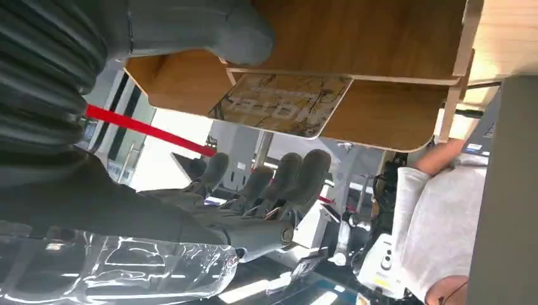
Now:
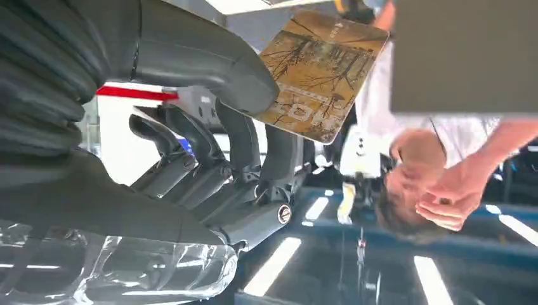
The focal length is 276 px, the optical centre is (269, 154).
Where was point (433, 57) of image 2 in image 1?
out of view
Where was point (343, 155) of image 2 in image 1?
[365, 262]
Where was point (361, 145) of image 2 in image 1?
[387, 258]
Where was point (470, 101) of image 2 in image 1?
out of view
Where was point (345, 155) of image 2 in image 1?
[367, 263]
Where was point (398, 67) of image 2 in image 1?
[475, 293]
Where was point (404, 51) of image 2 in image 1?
[488, 272]
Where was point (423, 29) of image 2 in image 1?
[521, 251]
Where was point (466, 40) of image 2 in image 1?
out of view
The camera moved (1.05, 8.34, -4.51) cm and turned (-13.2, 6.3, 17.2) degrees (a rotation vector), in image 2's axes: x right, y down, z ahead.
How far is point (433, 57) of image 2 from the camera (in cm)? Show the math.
Same point in image 1: out of view, so can't triangulate
Depth ≈ 23.3 cm
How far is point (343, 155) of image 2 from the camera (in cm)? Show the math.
Same point in image 1: (365, 262)
Lens distortion: small
Without the rotation = (365, 262) rotated by (13.2, -6.3, -17.2) degrees = (345, 167)
Shift in y = 167 − 155 = 12 px
Pixels from centre = 167 − 154 = 13 px
Depth = (focal length × move down − pixels from centre × move ahead) / shift = (276 × 8.34 − 13 × (-4.51)) / 12 = (2301.84 − (-58.63)) / 12 = 2360.47 / 12 = 196.7 cm
